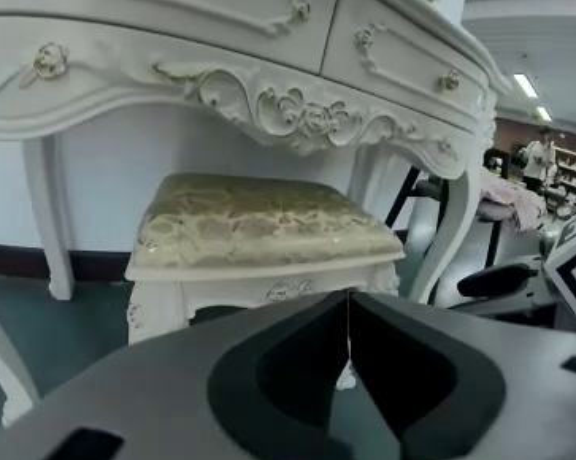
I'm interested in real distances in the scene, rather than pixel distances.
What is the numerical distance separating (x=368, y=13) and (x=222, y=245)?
12.23 inches

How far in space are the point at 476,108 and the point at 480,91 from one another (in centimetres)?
3.4

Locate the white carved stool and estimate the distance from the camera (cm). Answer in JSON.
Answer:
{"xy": [262, 222], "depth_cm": 29.9}

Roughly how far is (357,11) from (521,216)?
0.702m

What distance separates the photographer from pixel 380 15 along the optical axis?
0.650ft

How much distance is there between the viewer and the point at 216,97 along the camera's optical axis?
7.83 inches

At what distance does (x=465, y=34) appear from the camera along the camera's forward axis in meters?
0.215

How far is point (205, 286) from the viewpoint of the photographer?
0.266 m

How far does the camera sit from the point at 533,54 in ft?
5.394

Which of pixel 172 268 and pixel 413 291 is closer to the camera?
pixel 172 268

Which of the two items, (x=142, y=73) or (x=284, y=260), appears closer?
(x=142, y=73)

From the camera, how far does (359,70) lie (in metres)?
0.231

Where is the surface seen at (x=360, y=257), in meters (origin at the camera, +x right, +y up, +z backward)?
(0.096, -0.040, -0.316)

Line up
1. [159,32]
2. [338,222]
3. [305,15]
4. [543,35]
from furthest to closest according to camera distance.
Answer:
[543,35] > [338,222] > [305,15] > [159,32]

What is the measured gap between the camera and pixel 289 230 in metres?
0.297

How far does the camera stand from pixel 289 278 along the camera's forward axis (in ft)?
0.976

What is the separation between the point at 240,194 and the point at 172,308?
184 millimetres

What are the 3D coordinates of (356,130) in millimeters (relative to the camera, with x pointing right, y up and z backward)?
(81, 121, -268)
